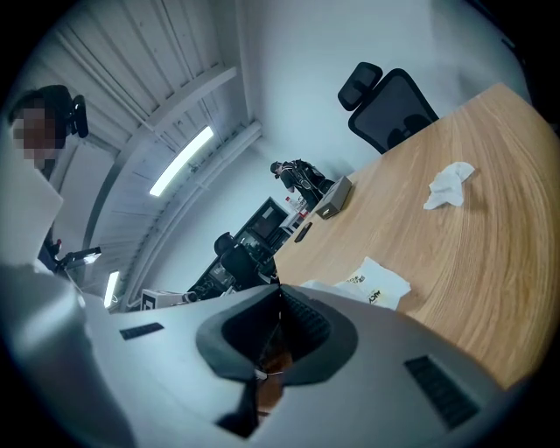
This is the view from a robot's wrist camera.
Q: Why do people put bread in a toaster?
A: They do it to make the bread warm, brown and crisp.
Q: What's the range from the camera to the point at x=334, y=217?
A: Maybe 0.56m.
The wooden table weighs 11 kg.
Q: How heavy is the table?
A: 11 kg
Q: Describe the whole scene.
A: A tilted wide-angle view shows a wooden table with a crumpled white tissue and a white packet with printed lettering on it. A black mesh office chair stands behind the table, and more dark equipment and a box are farther back. The room has pale walls, a ribbed ceiling with bright strip lights, and a person at the left edge whose face is pixelated.
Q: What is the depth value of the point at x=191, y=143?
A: Roughly 1.41m.
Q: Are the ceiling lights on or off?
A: The ceiling lights are on.
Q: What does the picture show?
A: It shows a gripper's view of a wooden table with a crumpled tissue and a white packet in a bright, workshop-like room.
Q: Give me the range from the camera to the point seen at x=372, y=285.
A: Estimated at 0.16m.
